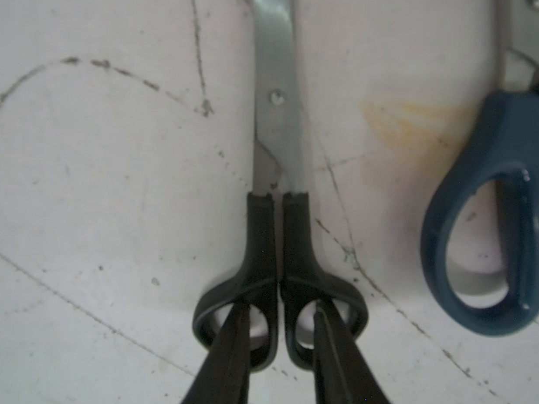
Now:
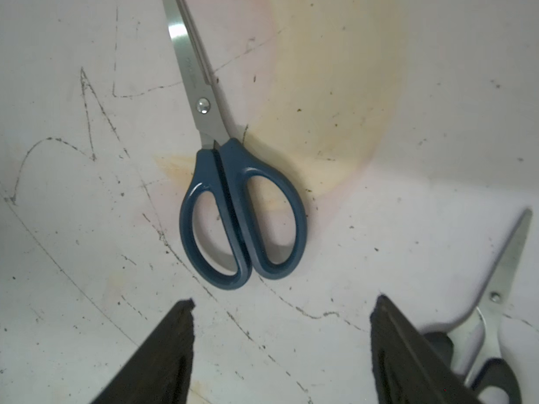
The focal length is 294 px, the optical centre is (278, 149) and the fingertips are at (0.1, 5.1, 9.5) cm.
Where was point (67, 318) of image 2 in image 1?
[129, 401]
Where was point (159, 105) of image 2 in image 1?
out of view
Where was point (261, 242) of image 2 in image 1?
out of view
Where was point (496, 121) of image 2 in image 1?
out of view
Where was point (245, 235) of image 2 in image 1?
out of view
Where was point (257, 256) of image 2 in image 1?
out of view
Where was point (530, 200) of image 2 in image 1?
out of view
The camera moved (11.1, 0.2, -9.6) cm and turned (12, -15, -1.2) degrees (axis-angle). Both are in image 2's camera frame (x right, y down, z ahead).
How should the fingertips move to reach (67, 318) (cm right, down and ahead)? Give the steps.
Same point in image 1: (129, 401)
Lens distortion: small
With the camera's turn undone = (129, 401) rotated by (-12, 15, 1.2) degrees = (188, 491)
Shift in y = 491 - 318 = 173 px
Pixels from centre = 491 - 149 = 342 px
Depth = (focal length × move down - pixels from centre × move ahead) / shift = (294 × 0.2 - 342 × (-9.6)) / 173 = (58.8 - (-3283.2)) / 173 = 3342 / 173 = 19.3 cm
Right of the camera ≈ -13.9 cm
Down from the camera ≈ 10.4 cm
Offset = (right, down, depth) - fingertips = (-13.9, 10.4, 19.3) - (0.1, 5.1, 9.5) = (-14.0, 5.3, 9.8) cm
Between the fingers? no
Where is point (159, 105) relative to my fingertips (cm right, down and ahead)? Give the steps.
Same point in image 1: out of view, so can't triangulate
Depth by eye ≈ 15.9 cm
Right of the camera ≈ -6.5 cm
Down from the camera ≈ -2.2 cm
Offset = (right, down, depth) - fingertips = (-6.5, -2.2, 15.9) - (0.1, 5.1, 9.5) = (-6.6, -7.3, 6.4) cm
Between the fingers? no
